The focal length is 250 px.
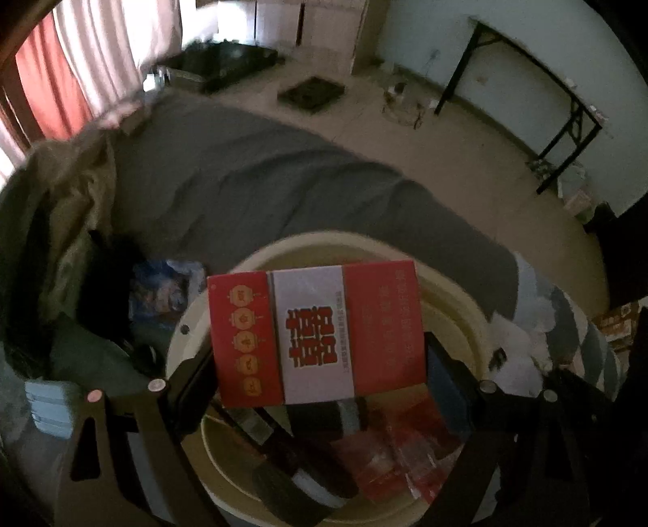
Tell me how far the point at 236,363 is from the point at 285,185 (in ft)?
0.641

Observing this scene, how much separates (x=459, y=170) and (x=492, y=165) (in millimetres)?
360

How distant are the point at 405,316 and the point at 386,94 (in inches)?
60.52

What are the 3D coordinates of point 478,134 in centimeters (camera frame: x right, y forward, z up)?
(104.7, 124.5, 86.6)

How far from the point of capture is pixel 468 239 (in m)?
0.250

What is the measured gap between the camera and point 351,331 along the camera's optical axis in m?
0.096

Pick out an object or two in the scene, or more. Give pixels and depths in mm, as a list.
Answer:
- cream basin (458, 292): 189 mm

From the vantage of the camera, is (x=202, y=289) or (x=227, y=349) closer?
(x=227, y=349)

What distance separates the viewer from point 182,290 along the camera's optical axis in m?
0.191

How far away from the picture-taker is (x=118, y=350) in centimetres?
16.9

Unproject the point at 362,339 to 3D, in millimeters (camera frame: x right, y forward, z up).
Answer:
(17, 96, -31)

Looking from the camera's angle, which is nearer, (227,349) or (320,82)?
(227,349)

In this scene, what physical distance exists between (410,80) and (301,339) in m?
1.997

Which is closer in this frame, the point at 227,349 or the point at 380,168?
the point at 227,349

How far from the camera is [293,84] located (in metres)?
1.143

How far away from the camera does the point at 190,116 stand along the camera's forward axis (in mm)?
267

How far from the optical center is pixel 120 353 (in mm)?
169

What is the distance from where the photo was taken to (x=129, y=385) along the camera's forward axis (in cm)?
16.1
